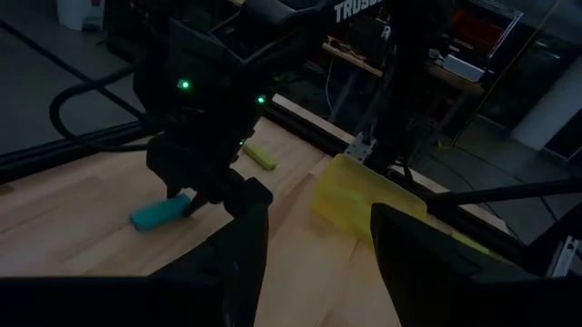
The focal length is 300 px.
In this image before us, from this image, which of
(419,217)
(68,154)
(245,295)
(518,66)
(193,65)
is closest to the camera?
(245,295)

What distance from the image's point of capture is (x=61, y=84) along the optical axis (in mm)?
1957

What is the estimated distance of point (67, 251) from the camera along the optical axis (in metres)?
0.299

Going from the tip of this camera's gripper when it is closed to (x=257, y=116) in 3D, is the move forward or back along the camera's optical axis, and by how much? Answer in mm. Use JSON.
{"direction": "forward", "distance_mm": 209}

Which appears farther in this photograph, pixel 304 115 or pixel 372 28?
pixel 372 28

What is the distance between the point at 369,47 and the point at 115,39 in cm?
227.5

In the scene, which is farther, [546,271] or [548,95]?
[548,95]

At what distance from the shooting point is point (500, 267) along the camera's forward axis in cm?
6.1

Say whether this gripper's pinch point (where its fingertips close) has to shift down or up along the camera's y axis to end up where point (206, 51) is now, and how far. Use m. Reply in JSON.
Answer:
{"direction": "up", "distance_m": 0.119}

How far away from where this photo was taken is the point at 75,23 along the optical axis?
2.696 meters

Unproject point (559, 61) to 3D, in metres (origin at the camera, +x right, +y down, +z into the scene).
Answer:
(3.753, -1.482, 4.104)

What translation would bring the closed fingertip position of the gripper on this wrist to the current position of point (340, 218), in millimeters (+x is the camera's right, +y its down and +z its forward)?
(69, 67, 379)

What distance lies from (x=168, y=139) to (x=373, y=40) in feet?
8.761

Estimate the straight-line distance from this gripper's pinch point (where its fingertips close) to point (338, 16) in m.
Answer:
0.274

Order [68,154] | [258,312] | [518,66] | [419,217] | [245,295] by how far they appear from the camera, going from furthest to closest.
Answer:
[518,66] → [419,217] → [68,154] → [258,312] → [245,295]

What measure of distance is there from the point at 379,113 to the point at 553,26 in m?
4.800

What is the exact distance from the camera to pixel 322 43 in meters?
0.313

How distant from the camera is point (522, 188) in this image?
55.9 cm

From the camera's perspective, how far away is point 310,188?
0.556 m

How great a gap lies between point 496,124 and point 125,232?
5798 millimetres

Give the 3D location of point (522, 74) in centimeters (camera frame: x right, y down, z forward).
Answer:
(337.1, -134.7, 427.9)

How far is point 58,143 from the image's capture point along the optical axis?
39.6cm

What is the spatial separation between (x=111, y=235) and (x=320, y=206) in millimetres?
302

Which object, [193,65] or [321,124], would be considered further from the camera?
[321,124]

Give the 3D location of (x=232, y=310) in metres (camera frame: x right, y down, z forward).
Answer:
(-0.014, 0.033, 0.066)

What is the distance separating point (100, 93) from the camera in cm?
203.5

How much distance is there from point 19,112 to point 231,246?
7.128 feet
